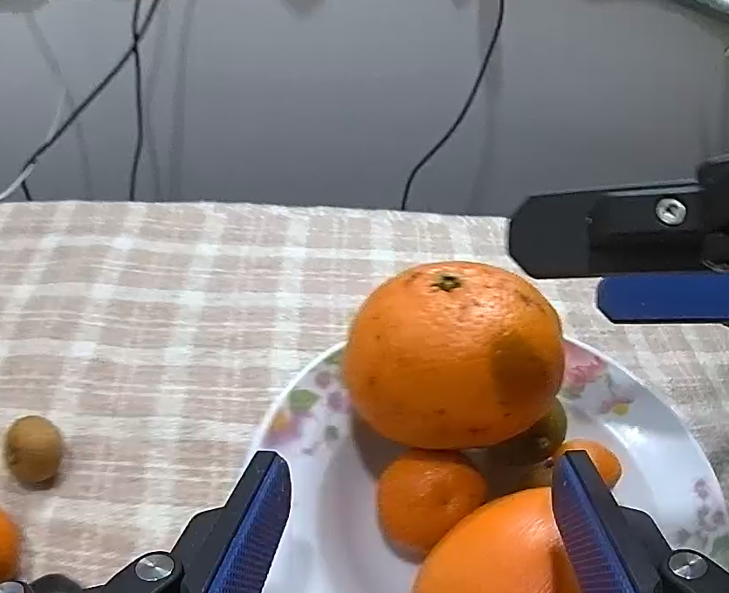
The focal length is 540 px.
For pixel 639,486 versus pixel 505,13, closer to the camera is pixel 639,486.
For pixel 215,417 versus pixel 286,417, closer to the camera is pixel 286,417.
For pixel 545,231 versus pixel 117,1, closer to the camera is pixel 545,231.
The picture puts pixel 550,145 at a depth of 47.9 cm.
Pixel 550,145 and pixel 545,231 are 41.4 cm apart.
